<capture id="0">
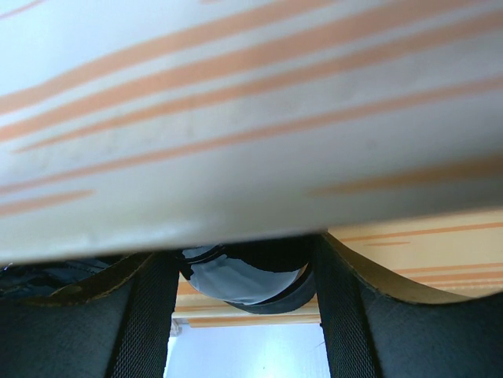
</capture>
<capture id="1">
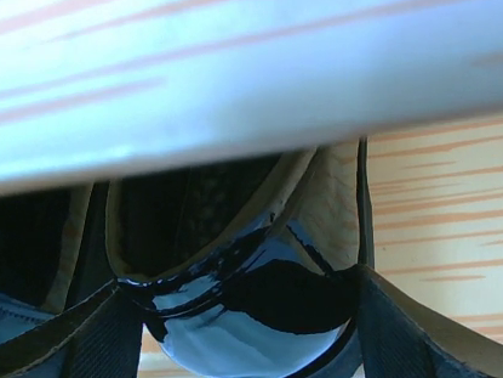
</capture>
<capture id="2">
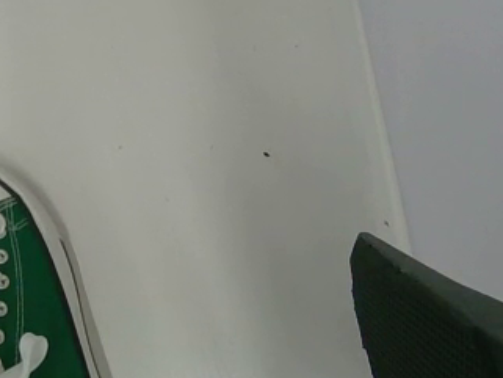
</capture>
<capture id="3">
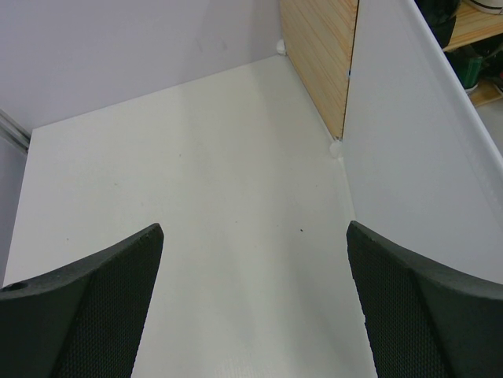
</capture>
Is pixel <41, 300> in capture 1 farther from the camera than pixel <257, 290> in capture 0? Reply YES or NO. YES
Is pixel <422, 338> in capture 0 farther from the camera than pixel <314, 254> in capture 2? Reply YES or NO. NO
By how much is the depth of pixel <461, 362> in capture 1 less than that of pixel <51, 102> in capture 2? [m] 0.375
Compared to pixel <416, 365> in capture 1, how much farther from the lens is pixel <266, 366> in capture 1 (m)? 0.054
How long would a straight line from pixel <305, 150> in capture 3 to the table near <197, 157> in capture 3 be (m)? 0.200
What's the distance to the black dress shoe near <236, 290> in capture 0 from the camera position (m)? 0.129
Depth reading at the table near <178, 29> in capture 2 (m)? 0.452
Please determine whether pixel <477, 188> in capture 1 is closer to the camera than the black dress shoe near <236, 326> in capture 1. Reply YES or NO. NO
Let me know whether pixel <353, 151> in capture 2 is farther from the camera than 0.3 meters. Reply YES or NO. YES
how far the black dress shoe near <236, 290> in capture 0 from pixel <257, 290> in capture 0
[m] 0.009
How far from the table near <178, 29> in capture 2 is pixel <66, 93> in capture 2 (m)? 0.096
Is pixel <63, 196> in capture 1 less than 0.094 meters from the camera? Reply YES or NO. NO
